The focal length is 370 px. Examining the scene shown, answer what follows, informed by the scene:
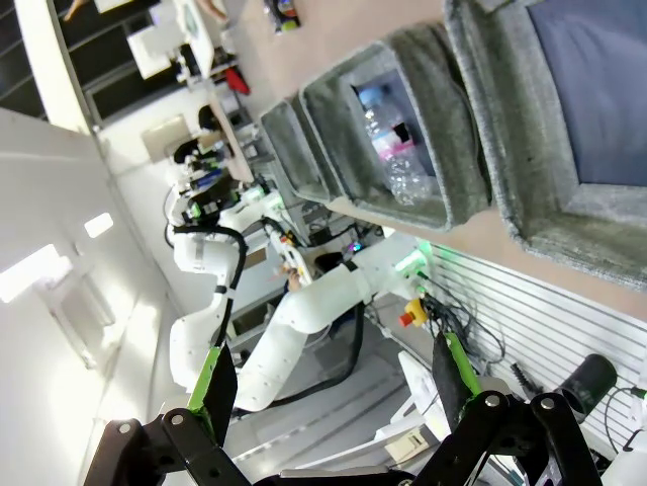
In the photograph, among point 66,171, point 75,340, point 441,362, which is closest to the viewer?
point 441,362

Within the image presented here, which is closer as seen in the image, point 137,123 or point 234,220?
point 234,220

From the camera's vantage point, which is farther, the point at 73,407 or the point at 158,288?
the point at 158,288

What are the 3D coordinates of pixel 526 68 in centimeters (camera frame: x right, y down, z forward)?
(17.4, -15.7, 25.2)

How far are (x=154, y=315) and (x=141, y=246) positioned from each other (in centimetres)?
156.8

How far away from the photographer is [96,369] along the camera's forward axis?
237.5cm

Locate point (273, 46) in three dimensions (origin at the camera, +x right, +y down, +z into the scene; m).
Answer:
(-0.115, -0.492, 0.780)

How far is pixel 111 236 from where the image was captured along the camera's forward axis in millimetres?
4288

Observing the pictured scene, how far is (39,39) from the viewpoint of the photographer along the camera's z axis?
3.553 meters

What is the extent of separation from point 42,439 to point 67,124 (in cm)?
492.2

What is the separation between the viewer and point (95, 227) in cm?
385.1

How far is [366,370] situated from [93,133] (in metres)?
5.445

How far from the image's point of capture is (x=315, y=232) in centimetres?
231.6

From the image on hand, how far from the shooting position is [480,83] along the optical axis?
0.822ft

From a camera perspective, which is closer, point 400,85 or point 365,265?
point 400,85

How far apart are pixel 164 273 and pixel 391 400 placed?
169.10 inches

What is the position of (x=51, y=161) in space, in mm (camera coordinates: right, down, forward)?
(-3049, -1030, 3272)

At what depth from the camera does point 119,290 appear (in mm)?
3708

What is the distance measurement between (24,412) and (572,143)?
2377mm

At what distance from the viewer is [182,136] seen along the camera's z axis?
5.360m

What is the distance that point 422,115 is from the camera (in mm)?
331

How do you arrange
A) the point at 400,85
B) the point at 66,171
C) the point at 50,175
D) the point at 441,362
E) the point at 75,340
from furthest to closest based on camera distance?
the point at 66,171 → the point at 50,175 → the point at 75,340 → the point at 400,85 → the point at 441,362

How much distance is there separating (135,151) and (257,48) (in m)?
5.328
